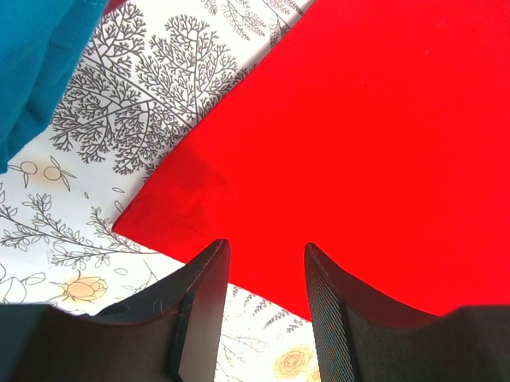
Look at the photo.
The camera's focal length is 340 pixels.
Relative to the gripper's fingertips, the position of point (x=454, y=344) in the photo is lower.
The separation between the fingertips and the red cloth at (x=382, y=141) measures 10.9 cm.
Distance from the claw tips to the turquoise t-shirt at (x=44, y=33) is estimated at 10.7 cm.
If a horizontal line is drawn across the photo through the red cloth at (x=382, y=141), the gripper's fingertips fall below it.
